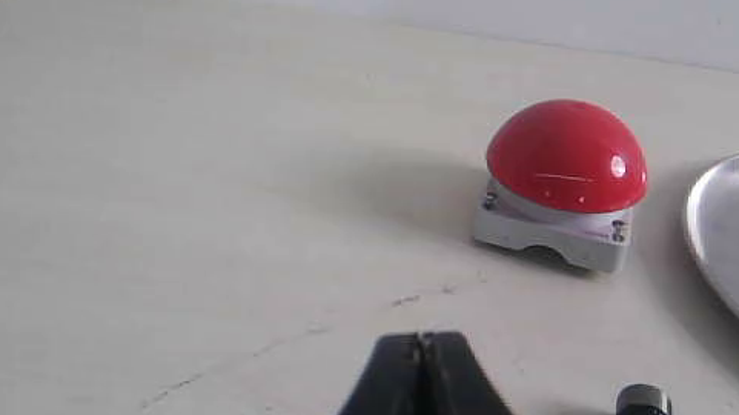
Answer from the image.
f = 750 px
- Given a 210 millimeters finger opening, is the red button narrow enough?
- Yes
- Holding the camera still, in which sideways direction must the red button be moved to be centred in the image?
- Left
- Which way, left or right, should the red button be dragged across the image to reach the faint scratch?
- Left
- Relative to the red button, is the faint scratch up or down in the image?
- Down
